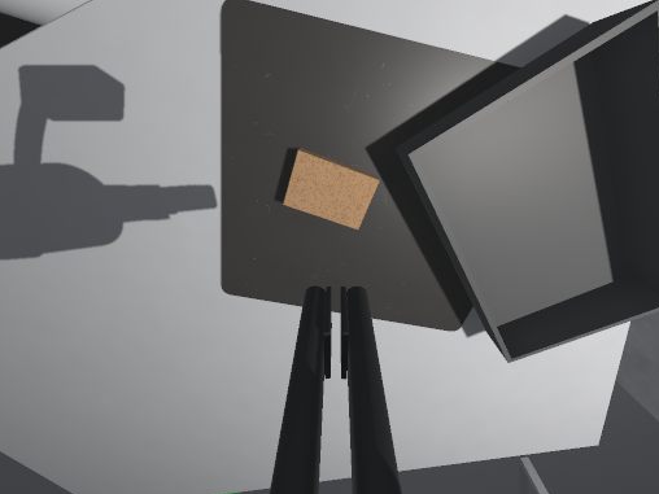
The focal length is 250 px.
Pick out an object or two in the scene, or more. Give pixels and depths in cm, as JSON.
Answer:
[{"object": "box", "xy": [330, 189], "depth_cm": 27.6}, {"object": "bin", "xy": [555, 187], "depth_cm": 28.8}]

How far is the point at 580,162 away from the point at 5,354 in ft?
2.960

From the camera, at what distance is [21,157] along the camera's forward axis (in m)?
0.295

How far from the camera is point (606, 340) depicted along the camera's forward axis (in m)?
0.398

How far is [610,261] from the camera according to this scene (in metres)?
0.328

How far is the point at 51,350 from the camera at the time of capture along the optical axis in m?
0.441

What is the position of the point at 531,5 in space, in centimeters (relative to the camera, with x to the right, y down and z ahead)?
(17.8, -21.2, 22.3)

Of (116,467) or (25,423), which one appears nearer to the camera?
(25,423)

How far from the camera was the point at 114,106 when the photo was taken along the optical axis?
0.268m

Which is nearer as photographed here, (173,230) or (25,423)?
(173,230)

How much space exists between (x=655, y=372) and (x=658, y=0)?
706 mm

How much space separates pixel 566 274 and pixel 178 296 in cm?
54.5

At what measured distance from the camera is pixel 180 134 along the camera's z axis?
27.9 centimetres

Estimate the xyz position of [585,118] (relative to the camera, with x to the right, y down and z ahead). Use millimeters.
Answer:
(260, -130, 256)

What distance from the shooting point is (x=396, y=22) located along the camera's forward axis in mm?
231

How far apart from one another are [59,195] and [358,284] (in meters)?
0.393

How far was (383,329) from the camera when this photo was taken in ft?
1.312

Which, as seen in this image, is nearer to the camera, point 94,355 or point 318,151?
point 318,151
